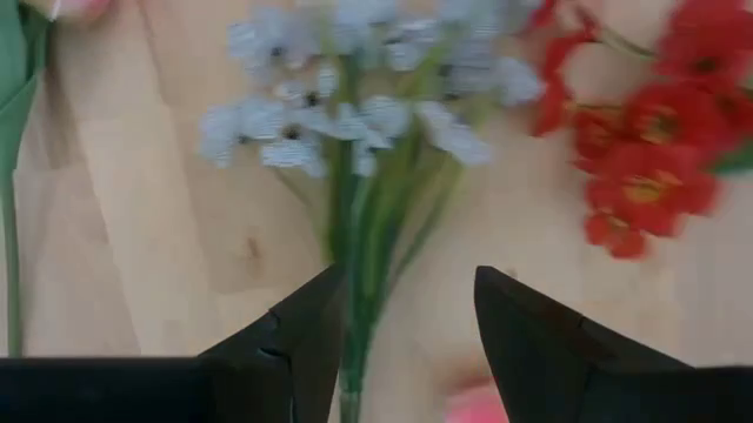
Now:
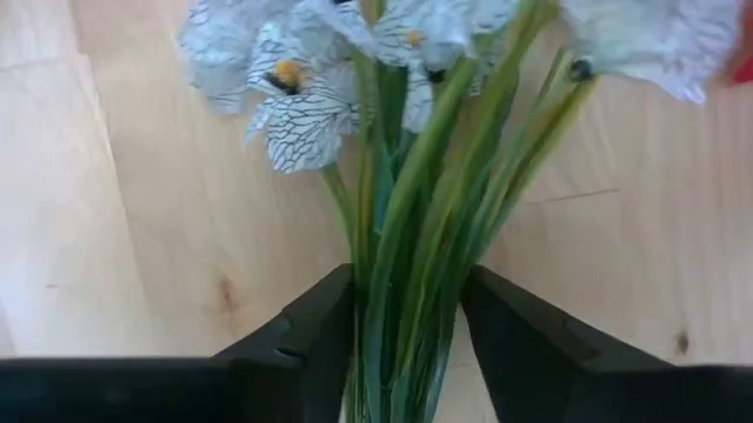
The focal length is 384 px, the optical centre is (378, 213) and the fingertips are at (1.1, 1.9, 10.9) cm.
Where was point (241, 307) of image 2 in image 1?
[263, 256]
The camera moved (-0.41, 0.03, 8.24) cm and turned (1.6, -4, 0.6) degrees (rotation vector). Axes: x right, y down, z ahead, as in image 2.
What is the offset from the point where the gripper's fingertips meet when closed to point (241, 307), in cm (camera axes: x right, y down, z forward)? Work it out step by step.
Same point in image 1: (263, 256)
Lens distortion: small
With the camera's turn undone = (263, 256) rotated by (-1.6, 4, -0.6) degrees = (292, 267)
Disparity in x = 292 - 241 = 51 px
Pixels from centre = 292 - 378 = -86 px
Depth = (focal length * move right - pixels from centre * move ahead) / disparity = (384 * (-0.41) - (-86) * 8.24) / 51 = (-157.44 - (-708.64)) / 51 = 551.2 / 51 = 10.8 cm
Right of the camera = (x - centre x) * depth / focal length = (241 - 378) * 10.8 / 384 = -3.9 cm
Down from the camera = (y - centre y) * depth / focal length = (307 - 213) * 10.8 / 384 = 2.6 cm
From the fingertips = (right, down, depth) - fingertips = (-3.9, 2.6, 10.8) - (1.1, 1.9, 10.9) = (-5.0, 0.7, -0.1) cm
Between the fingers? maybe
